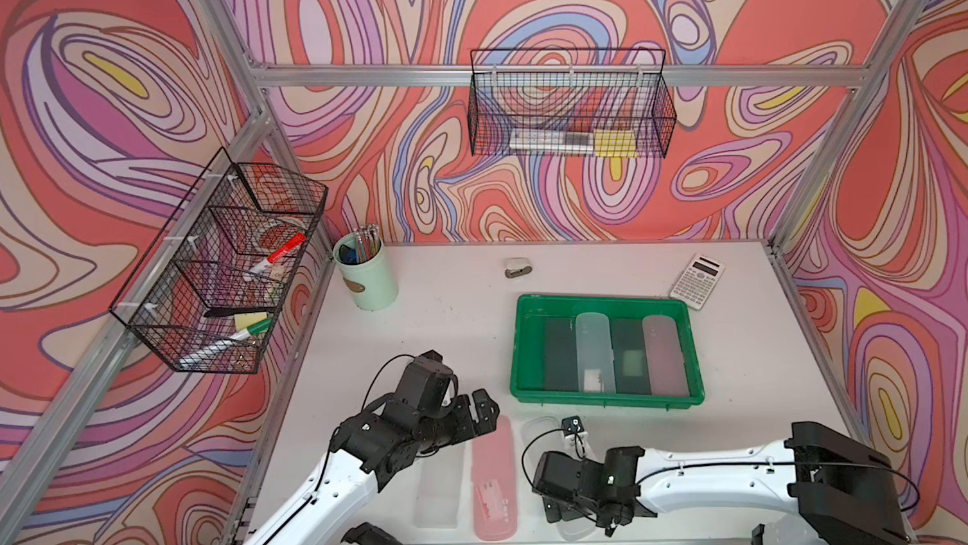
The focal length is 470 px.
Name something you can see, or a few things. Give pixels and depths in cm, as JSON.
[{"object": "frosted white pencil case", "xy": [595, 351], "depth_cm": 101.5}, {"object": "green plastic storage tray", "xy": [585, 350], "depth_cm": 102.2}, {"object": "dark green translucent pencil case", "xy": [627, 333], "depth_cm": 102.6}, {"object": "grey-pink translucent pencil case", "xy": [669, 376], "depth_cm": 96.6}, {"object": "green pen cup", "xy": [361, 256], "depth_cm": 102.6}, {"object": "yellow box in basket", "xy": [625, 139], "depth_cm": 93.1}]
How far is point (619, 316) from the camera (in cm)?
105.9
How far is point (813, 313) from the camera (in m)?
1.131
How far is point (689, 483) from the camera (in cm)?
53.0
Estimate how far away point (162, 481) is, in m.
0.716
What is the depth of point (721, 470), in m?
0.501
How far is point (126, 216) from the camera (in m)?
0.646
